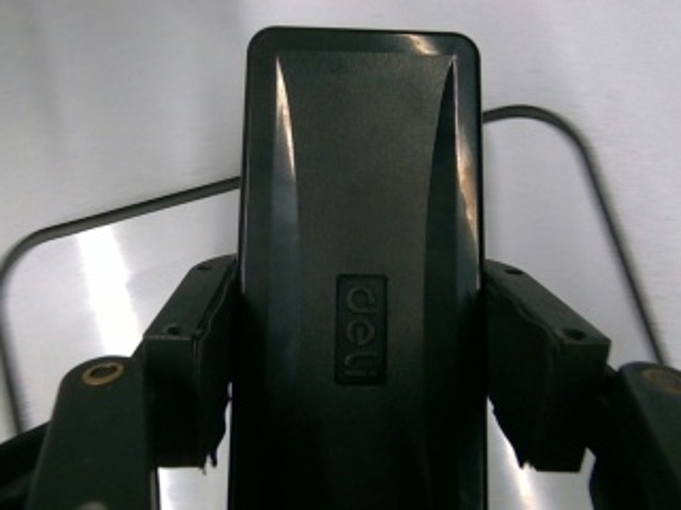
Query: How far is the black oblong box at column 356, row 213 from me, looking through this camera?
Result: 8.2 centimetres
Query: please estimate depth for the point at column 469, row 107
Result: 8.6 centimetres
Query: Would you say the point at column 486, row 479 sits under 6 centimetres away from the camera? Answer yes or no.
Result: No
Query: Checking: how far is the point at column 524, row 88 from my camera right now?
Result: 13.6 centimetres
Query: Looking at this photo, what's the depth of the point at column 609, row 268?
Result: 12.8 centimetres
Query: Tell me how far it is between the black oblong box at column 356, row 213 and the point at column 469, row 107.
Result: 2.9 centimetres
